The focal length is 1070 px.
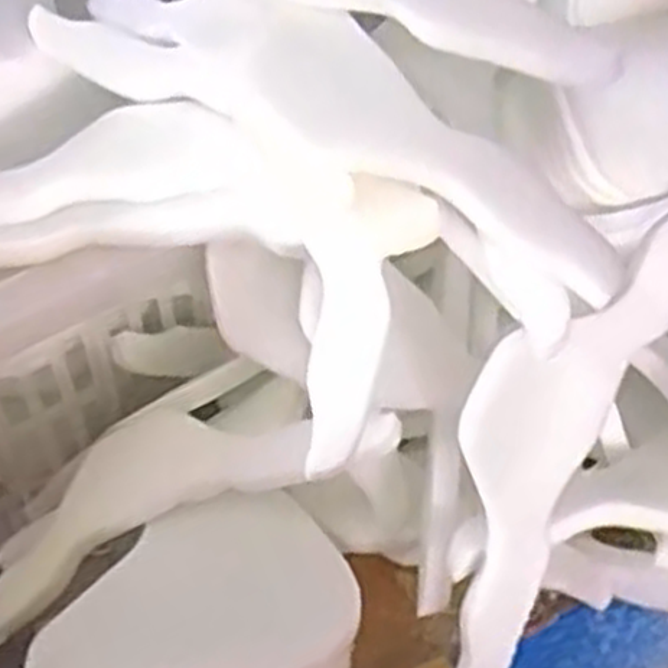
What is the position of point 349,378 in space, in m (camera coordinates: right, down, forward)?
(0.006, 0.017, 0.405)

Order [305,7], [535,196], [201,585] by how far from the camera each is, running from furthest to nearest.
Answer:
[201,585], [305,7], [535,196]

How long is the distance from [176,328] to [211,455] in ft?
0.343

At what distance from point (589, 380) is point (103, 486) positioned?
23.2 cm

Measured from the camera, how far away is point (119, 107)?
50.1cm

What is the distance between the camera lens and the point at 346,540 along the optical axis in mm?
518

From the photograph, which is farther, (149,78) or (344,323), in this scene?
(149,78)

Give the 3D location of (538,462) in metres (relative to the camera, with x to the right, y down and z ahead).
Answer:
(0.085, 0.053, 0.449)

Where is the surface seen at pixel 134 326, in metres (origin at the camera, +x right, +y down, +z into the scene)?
(-0.105, -0.004, 0.563)

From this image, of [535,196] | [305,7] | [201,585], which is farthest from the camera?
[201,585]

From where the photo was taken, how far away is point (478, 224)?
39.2 centimetres

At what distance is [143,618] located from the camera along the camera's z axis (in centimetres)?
47.4

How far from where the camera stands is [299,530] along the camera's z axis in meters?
0.485

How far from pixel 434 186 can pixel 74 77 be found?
216 mm

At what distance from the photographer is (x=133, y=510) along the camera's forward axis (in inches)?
19.91

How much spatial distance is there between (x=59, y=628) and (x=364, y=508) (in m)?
0.146

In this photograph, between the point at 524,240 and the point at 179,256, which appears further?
the point at 179,256

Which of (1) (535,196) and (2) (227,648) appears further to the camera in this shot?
(2) (227,648)

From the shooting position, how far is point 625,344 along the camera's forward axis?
0.445 m

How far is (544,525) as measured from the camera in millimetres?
457

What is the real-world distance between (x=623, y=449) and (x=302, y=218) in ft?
0.639

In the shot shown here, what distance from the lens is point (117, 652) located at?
1.528 feet

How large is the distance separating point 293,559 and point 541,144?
0.212 meters
